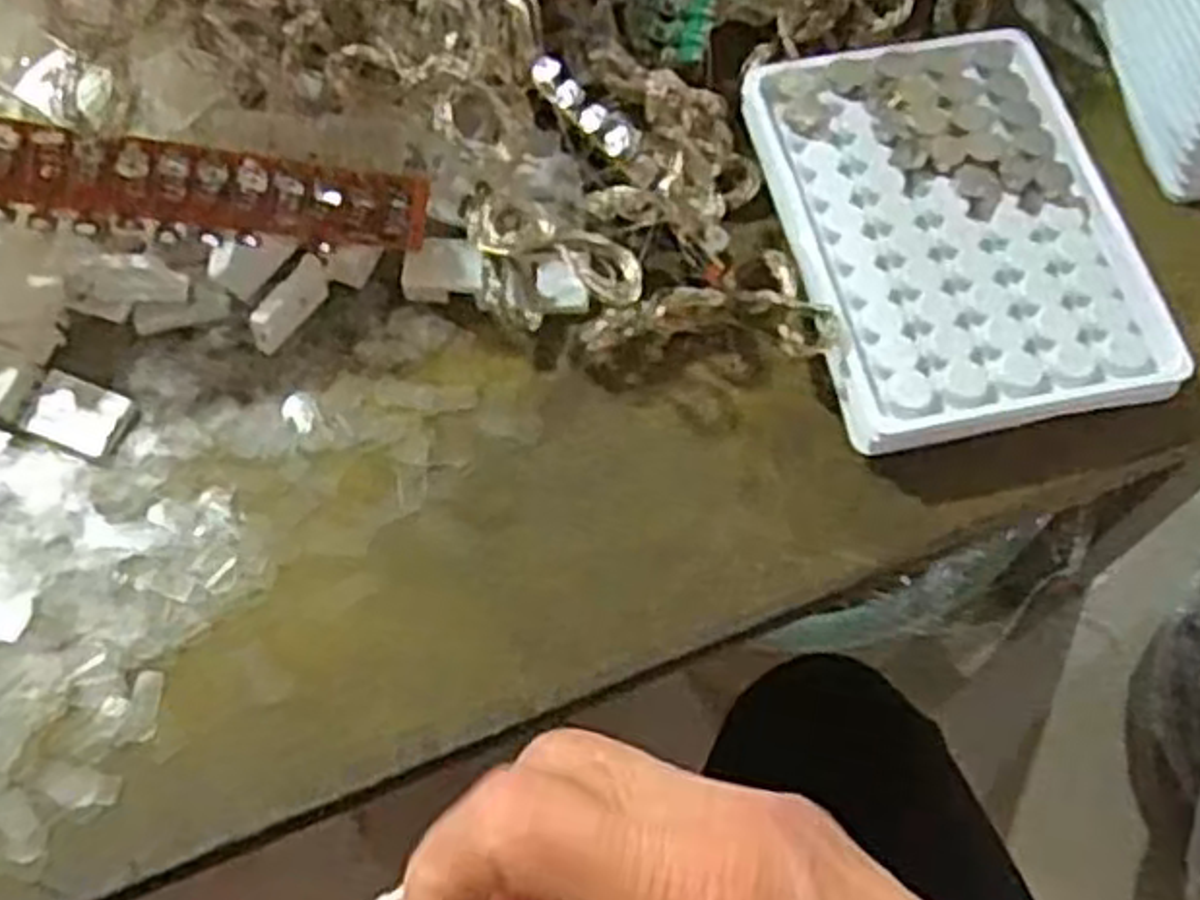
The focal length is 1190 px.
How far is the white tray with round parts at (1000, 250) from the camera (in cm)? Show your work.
Opposite edges: (905, 42), (1032, 424)
Real span ≈ 12.0 cm
Span in the image = √((1032 - 905)² + (424 - 42)²) = 403 px
Distance = focal length × real span / span in the image = 1190 × 12.0 / 403 = 35.4 cm
